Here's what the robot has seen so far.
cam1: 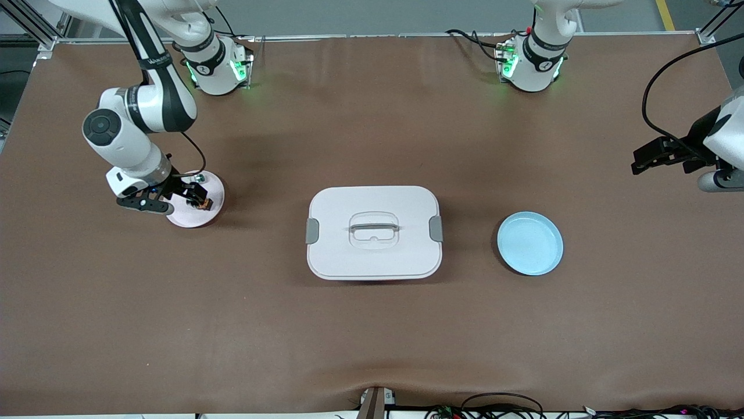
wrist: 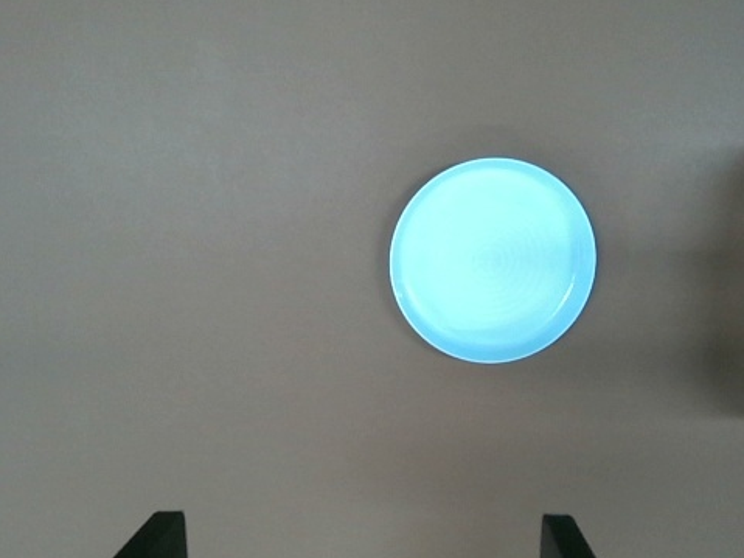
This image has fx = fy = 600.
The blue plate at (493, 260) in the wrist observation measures 0.19m across.
